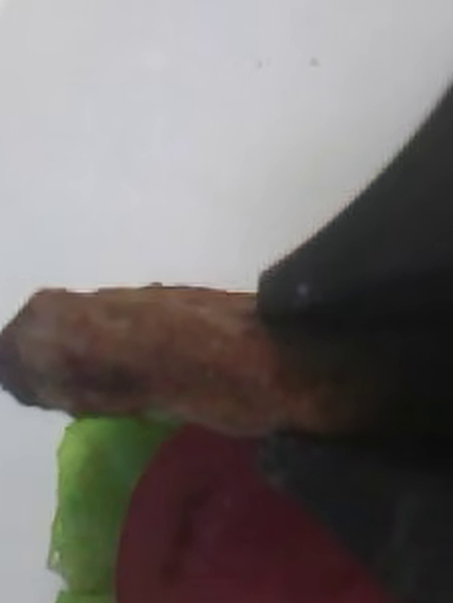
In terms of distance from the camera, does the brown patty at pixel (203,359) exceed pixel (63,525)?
no
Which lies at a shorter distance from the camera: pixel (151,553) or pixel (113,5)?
pixel (151,553)
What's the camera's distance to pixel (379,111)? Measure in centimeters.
25.6
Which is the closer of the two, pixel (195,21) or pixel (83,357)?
pixel (83,357)
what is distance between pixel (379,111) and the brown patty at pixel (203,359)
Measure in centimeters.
15.6
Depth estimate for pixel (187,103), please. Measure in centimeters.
25.5
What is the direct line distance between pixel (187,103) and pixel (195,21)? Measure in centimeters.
2.3
